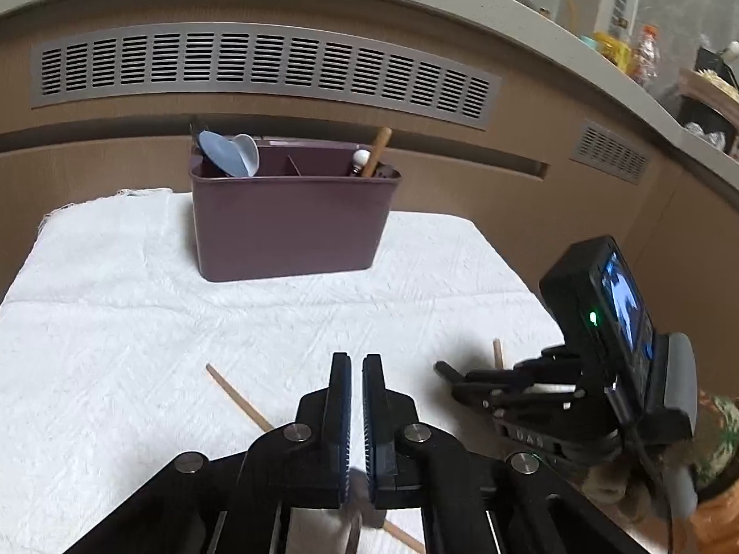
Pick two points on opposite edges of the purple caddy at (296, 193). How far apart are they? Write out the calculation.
True size ≈ 13.7 cm
Edge pixels: (292, 138), (303, 275)
Size in the image = sqrt((303 - 292)^2 + (275 - 138)^2) = 137 px
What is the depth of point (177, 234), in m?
0.342
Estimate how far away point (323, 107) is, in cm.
36.6
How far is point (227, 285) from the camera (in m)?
0.302
